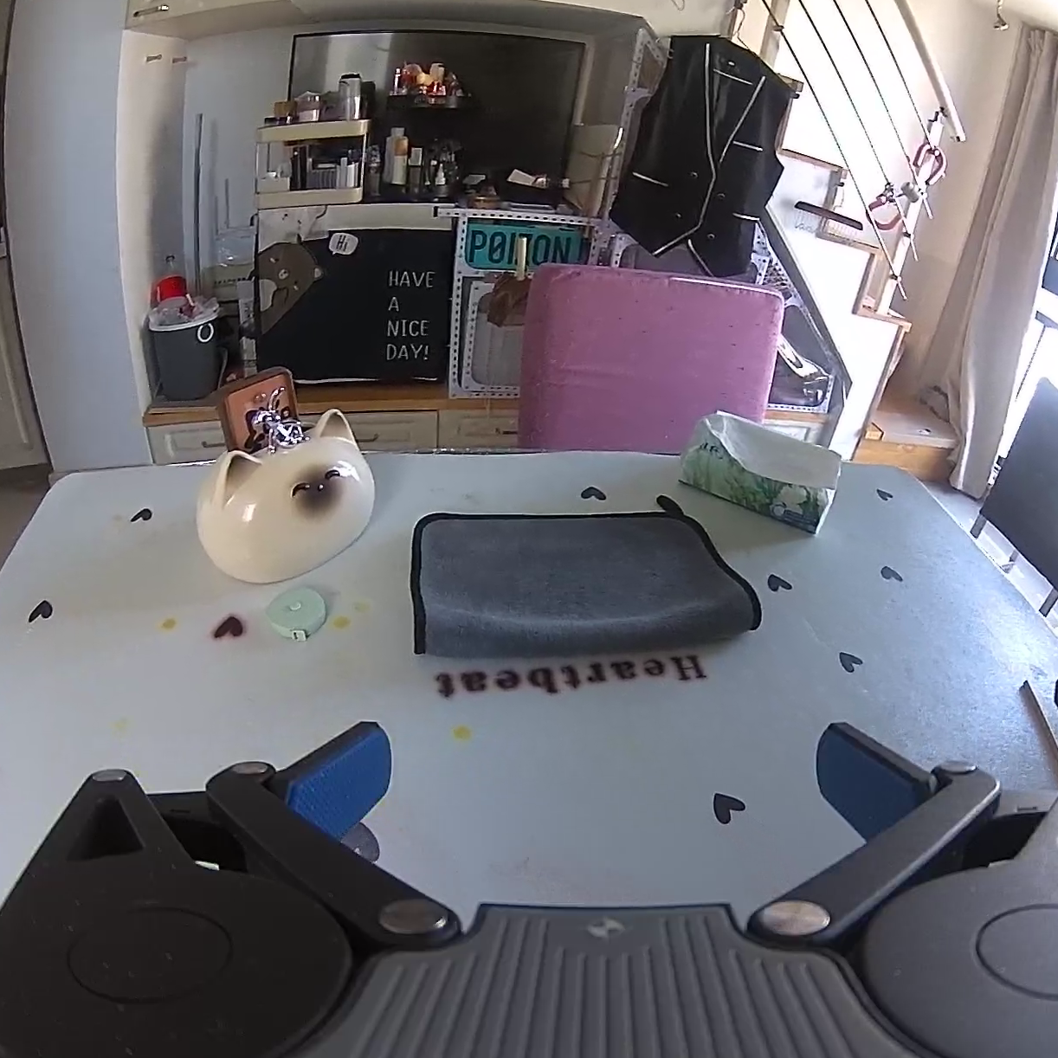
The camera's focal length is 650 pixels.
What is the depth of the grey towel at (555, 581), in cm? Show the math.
Actual size: about 30.0 cm
Endpoints: (410, 592), (733, 569)
Size in the image = sqrt((733 - 410)^2 + (592 - 569)^2) = 324 px
Distance from the camera = focal length * actual size / size in the image = 650 * 30.0 / 324 = 60.2 cm
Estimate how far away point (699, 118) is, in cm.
142.8
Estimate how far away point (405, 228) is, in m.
1.58
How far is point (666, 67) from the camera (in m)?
1.33
